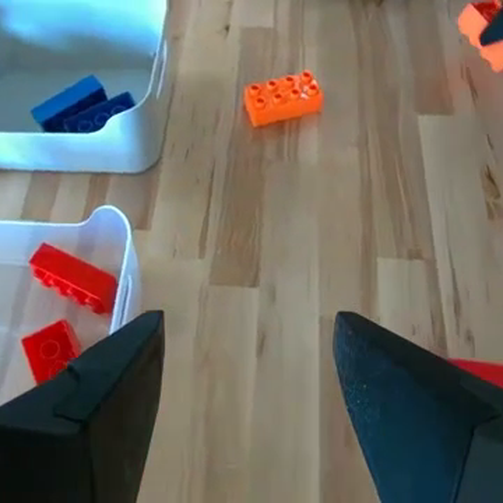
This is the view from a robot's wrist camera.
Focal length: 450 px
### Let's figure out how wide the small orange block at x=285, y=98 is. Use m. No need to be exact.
0.04 m

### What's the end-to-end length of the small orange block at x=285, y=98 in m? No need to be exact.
0.06 m

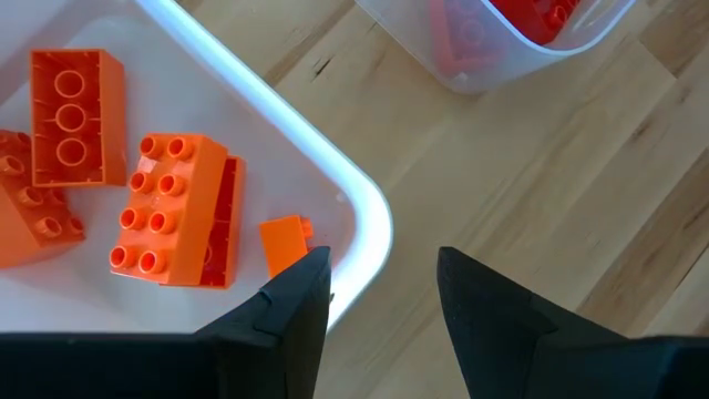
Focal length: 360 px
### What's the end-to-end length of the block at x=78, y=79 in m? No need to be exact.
0.06 m

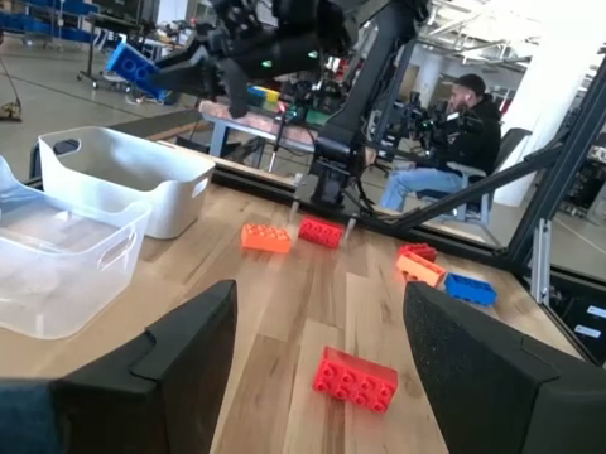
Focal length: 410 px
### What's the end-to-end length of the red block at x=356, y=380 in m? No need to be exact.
0.06 m

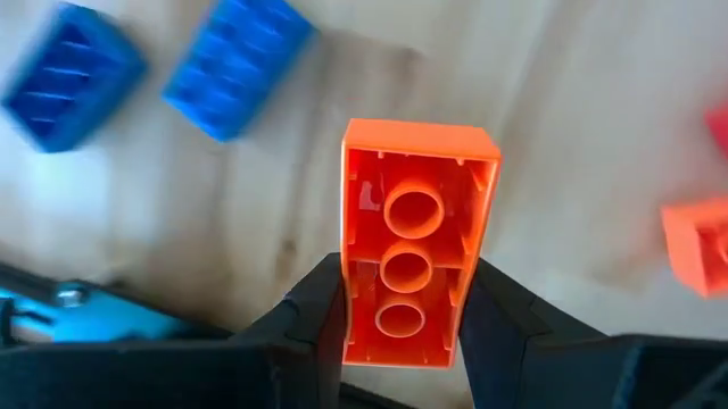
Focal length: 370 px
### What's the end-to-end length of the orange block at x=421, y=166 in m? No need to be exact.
0.06 m

